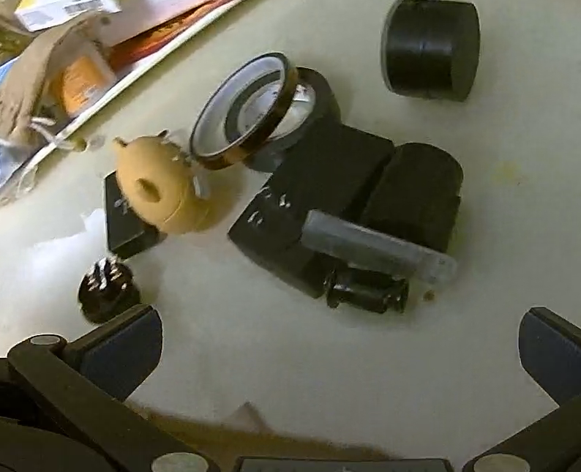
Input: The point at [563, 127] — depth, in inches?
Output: 10.5in
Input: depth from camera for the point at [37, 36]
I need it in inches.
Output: 16.4in
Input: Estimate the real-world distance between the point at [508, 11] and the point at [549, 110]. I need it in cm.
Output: 9.5cm
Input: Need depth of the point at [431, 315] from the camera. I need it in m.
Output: 0.251m
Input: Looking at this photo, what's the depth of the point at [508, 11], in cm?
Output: 32.4cm
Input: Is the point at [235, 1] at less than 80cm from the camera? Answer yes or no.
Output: yes
